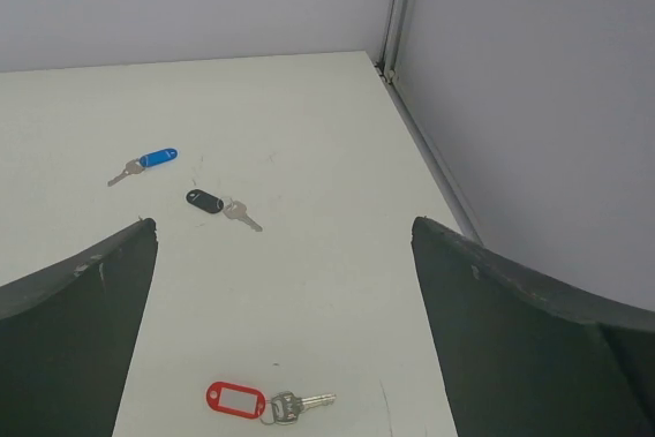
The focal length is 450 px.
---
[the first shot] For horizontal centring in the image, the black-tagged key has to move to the right.
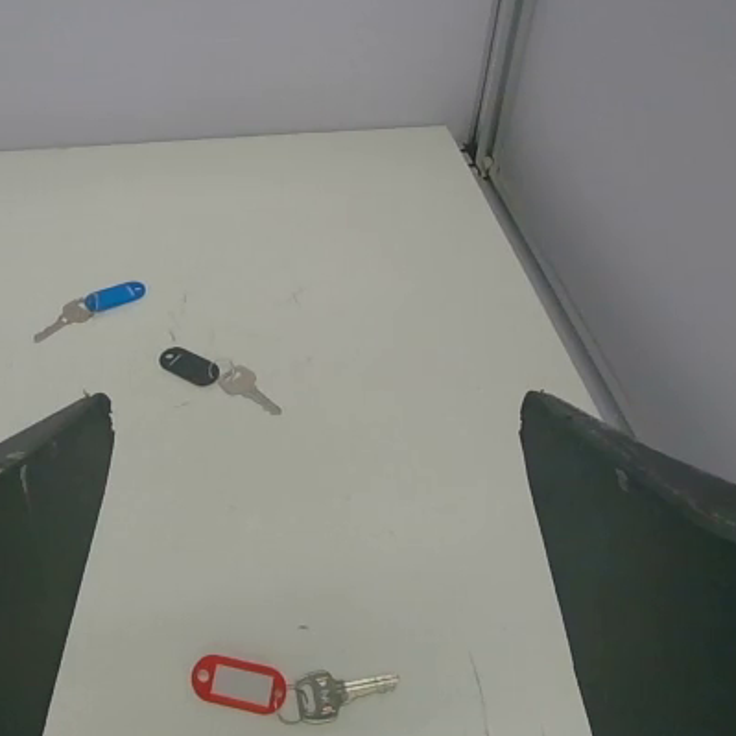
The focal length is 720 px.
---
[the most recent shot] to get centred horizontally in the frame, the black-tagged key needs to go right.
